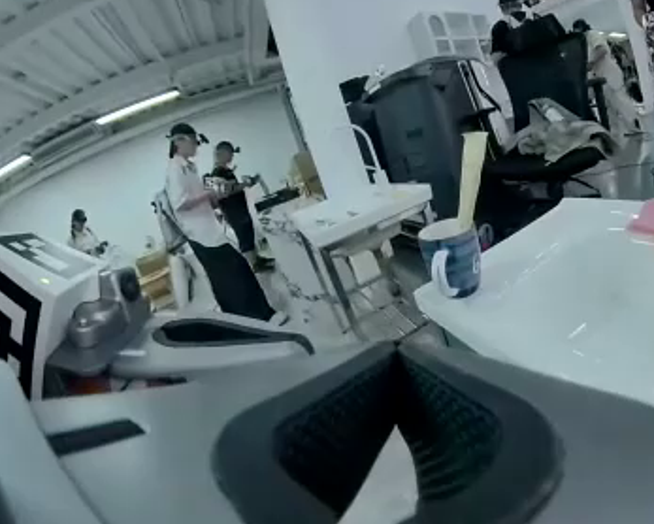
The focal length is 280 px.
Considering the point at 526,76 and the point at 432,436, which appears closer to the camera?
the point at 432,436

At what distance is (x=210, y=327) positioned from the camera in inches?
7.03

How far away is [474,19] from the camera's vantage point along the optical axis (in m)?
2.066

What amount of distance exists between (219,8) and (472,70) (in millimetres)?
2653

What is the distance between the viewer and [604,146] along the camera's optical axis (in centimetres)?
71.7

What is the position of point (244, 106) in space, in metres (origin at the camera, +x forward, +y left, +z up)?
(4.223, 1.433, 2.403)

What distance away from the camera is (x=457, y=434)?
0.253 ft

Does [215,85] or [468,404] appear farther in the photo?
[215,85]

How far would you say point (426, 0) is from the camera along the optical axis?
208.8cm

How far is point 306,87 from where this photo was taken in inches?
58.32

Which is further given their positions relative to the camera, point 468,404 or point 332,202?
point 332,202

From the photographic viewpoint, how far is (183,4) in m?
1.977

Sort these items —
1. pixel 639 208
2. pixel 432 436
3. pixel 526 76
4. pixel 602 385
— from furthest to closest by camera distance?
1. pixel 526 76
2. pixel 639 208
3. pixel 602 385
4. pixel 432 436

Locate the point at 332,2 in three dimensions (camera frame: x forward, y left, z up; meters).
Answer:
(1.927, 0.087, 2.249)

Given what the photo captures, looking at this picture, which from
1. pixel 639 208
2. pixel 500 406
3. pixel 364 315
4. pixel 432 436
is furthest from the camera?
pixel 364 315

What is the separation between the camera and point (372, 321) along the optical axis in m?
1.787

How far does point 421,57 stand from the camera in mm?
2220

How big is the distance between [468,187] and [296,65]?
1.586m

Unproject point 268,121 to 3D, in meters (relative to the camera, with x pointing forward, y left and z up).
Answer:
(4.349, 1.028, 2.211)

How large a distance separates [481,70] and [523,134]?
0.442 metres

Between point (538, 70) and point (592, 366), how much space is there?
1.577 meters

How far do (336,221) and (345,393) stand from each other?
3.279 feet

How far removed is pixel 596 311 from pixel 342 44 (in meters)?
2.661
